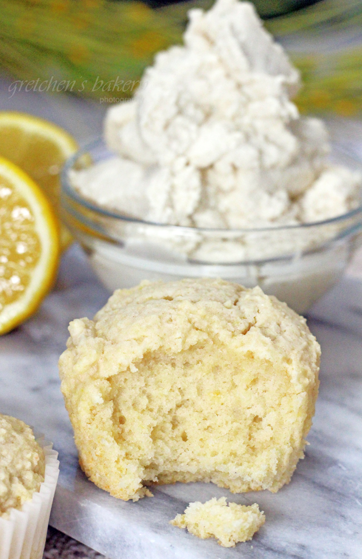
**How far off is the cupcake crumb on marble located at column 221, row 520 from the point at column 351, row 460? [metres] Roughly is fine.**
0.05 meters

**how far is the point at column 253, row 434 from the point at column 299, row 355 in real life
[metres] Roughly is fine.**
0.03 meters

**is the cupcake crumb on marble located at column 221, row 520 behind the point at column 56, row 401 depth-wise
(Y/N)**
N

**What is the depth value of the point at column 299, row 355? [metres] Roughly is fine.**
0.24 meters

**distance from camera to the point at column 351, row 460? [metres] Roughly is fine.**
0.26 meters

